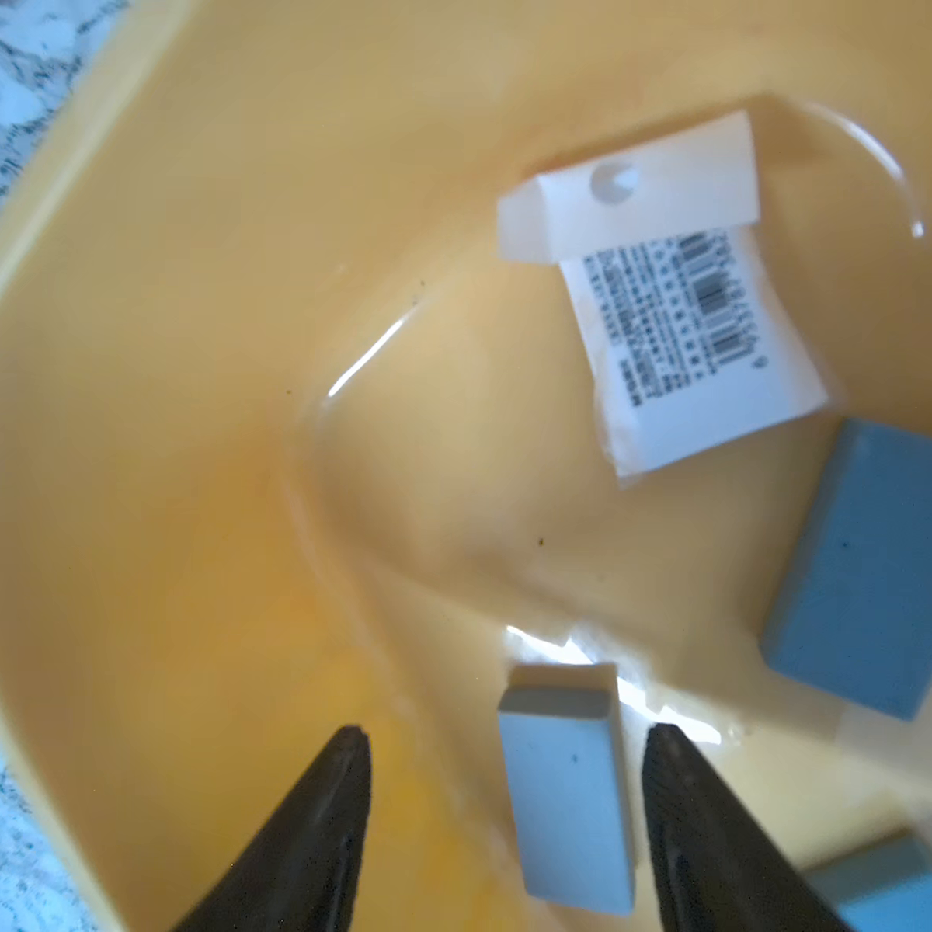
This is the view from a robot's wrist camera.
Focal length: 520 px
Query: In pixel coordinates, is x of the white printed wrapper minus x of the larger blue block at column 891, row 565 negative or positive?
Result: negative
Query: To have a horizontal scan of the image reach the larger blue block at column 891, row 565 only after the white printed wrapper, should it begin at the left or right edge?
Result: left
